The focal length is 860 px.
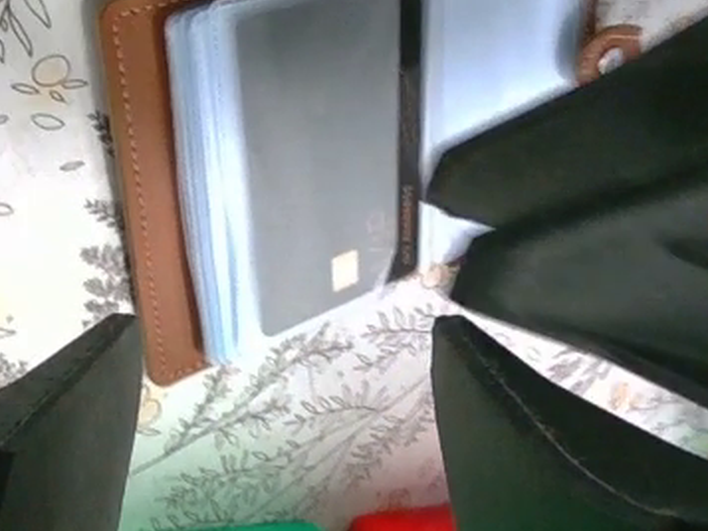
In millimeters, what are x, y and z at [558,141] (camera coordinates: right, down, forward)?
(40, -25, 170)

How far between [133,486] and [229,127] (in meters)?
0.108

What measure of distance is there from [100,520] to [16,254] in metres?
0.090

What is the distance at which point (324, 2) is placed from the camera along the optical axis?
0.197m

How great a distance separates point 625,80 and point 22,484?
13.1cm

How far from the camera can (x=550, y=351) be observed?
34.5cm

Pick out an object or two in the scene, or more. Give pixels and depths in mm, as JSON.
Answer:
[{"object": "grey credit card", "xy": [310, 147], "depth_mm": 211}]

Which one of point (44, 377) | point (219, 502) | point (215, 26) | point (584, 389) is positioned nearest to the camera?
point (44, 377)

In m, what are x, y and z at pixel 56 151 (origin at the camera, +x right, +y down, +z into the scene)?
(-0.065, -0.025, 0.182)

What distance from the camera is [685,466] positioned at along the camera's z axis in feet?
0.267

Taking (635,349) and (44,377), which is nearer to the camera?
(44,377)

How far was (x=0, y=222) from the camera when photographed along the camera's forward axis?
181 millimetres

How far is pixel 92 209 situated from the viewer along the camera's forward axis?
0.193 meters

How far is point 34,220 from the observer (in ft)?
0.609

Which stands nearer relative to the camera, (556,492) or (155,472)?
(556,492)

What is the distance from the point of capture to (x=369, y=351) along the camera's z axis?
0.905ft

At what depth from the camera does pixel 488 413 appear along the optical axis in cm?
10.7

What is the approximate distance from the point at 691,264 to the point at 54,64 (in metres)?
0.129
